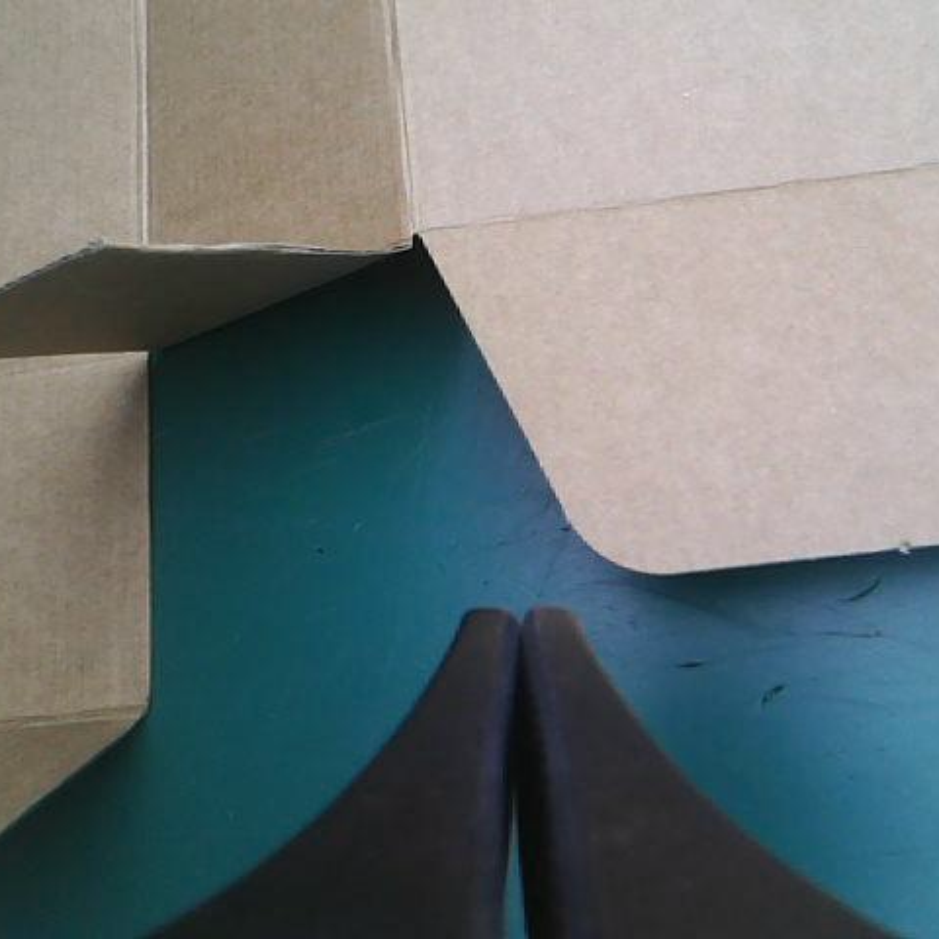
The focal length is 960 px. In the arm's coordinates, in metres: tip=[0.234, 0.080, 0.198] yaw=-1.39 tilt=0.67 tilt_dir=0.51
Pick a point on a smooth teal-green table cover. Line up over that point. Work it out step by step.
Smooth teal-green table cover: at (920, 738)
Spot straight below the gripper: (631, 685)
Error right in the image ~ 0.064 m
Error up in the image ~ -0.011 m
Image right, in the arm's axes = (cos(yaw), sin(yaw)) = (cos(-1.39), sin(-1.39)) = (0.180, -0.984)
Image up, in the arm's axes = (-sin(yaw), cos(yaw)) = (0.984, 0.180)
Move = error right * image right + error up * image up = 0.064 * (0.180, -0.984) + (-0.011) * (0.984, 0.180) = (0.001, -0.065) m
Target = tip + move = (0.234, 0.080) + (0.001, -0.065) = (0.235, 0.015) m
Length of the move = sqrt(0.001**2 + (-0.065)**2) = 0.065 m
Lined up already (within 0.02 m)? 0.065 >= 0.02, so no
